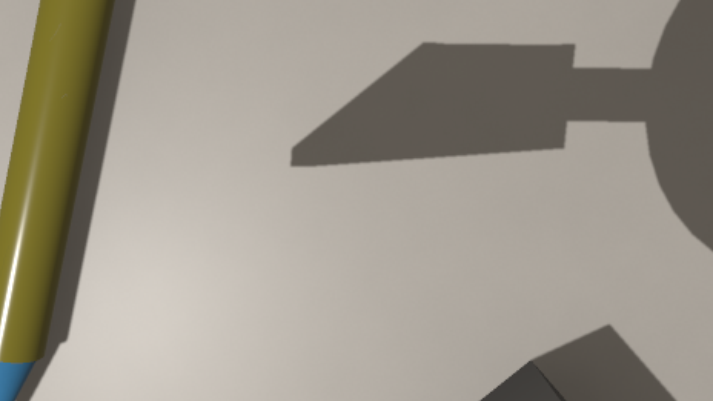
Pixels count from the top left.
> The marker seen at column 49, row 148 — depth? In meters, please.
0.183 m or so.
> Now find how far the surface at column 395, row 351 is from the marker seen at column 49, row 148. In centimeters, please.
I get 10.7 cm.
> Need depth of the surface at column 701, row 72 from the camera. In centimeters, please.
I'd say 19.6 cm.
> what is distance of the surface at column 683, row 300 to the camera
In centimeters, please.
I'd estimate 20.1 cm.
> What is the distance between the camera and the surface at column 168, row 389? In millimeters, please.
I'd estimate 206 mm.
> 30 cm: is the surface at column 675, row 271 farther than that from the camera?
no
